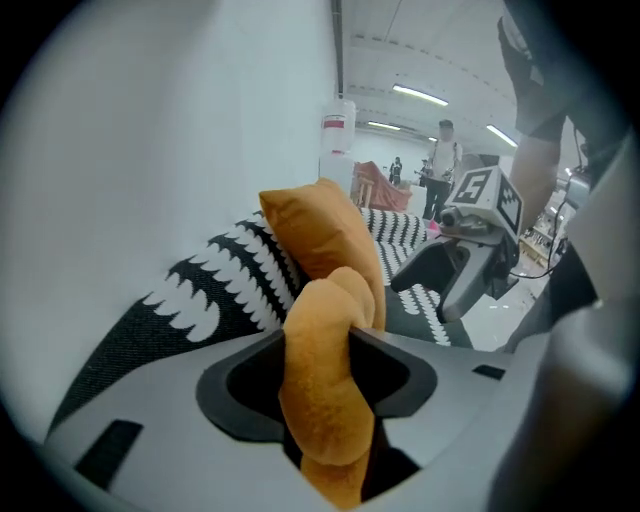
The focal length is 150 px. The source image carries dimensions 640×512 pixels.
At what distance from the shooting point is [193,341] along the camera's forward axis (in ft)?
0.33

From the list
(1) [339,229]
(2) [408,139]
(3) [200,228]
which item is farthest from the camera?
(2) [408,139]

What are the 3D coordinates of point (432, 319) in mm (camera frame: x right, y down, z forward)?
(339, 191, 375)

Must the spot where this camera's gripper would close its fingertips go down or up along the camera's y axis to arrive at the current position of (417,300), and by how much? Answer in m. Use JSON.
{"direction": "down", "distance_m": 0.094}

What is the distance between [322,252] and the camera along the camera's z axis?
24.3 cm

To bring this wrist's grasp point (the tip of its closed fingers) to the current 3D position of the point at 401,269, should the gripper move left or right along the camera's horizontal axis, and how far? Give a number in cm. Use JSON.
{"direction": "right", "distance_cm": 11.3}

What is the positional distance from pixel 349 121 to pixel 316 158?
1.485ft

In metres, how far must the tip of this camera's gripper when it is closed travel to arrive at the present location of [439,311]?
0.10

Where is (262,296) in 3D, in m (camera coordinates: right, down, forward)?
(-0.084, 0.058, 0.208)

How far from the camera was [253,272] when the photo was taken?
7.87 inches

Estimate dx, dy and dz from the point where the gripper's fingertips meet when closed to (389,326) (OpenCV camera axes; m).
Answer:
(0.179, 0.136, 0.256)

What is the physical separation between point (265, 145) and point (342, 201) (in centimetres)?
24.5

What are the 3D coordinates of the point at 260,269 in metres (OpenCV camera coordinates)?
(-0.089, 0.019, 0.214)

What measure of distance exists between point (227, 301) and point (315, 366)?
11.9 cm

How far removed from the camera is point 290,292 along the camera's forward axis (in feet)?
0.96

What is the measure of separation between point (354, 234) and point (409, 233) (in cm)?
61.6

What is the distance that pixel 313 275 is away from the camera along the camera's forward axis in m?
0.28

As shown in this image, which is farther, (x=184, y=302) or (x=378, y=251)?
(x=378, y=251)

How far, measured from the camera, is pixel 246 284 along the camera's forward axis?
0.18m

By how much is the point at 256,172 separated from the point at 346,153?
3.560 ft

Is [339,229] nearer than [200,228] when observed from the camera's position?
No

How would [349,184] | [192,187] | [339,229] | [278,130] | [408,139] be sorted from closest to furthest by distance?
[192,187]
[339,229]
[278,130]
[349,184]
[408,139]

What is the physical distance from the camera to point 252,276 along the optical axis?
19.6cm

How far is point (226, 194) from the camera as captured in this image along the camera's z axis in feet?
0.67

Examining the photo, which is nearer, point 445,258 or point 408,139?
point 445,258

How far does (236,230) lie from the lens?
0.21 m

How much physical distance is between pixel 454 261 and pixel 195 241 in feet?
1.11
